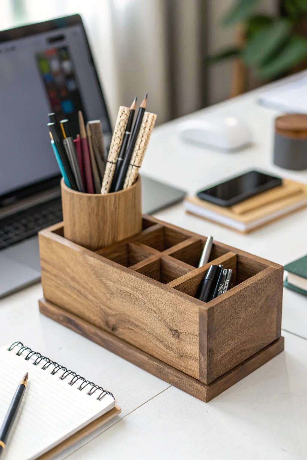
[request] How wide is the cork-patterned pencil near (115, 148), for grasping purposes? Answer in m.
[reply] About 0.010 metres.
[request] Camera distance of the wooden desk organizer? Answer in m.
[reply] About 0.869 metres.
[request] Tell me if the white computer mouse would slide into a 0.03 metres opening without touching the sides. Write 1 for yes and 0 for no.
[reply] 0
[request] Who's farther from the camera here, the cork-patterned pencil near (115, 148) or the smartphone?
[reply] The smartphone.
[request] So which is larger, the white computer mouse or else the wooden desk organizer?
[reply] The wooden desk organizer.
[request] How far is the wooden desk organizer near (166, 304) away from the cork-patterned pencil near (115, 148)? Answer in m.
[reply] About 0.195 metres.
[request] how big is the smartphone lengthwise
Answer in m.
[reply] About 0.116 metres.
